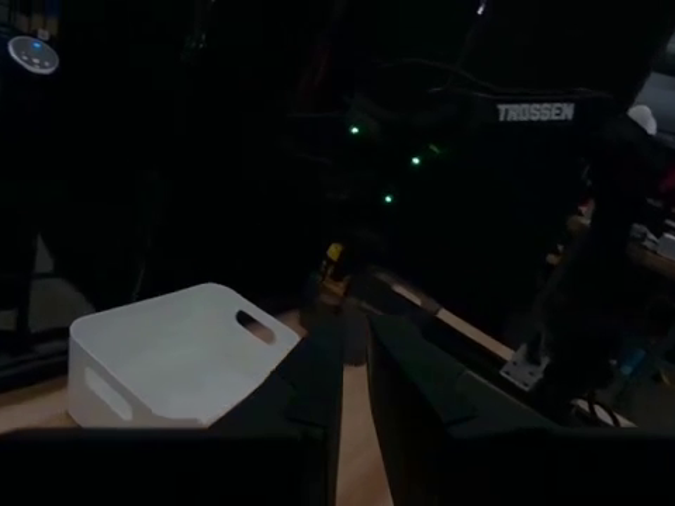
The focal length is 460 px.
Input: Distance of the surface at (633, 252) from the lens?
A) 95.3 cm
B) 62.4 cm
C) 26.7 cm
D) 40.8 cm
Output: B
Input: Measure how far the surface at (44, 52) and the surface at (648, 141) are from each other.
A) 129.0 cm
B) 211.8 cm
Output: A
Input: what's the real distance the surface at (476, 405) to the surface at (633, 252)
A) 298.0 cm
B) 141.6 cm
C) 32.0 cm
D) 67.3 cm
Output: D
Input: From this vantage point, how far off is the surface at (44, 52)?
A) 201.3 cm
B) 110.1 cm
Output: B
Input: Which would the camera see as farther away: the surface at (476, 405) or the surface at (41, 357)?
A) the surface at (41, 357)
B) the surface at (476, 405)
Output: A
